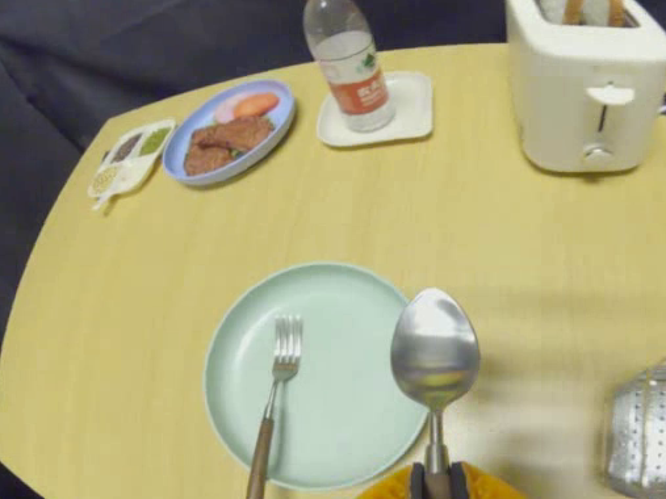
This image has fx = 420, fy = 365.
* **the small sauce dish at <132, 159> z-depth (metres):** 0.619
* **range to the white toaster at <589, 79> (metres):** 0.249
* **real distance the small sauce dish at <132, 159> to the white toaster at <589, 79> (metres):** 0.634
* **farther object (the point at <285, 309> | the pale green plate at <343, 422>):** point at <285, 309>
* **the fork at <272, 415> z distance from camera (metres):** 0.309
* **distance camera to the point at <627, 276> (metres):** 0.294
* **camera depth of the point at <453, 88> (metres):** 0.491
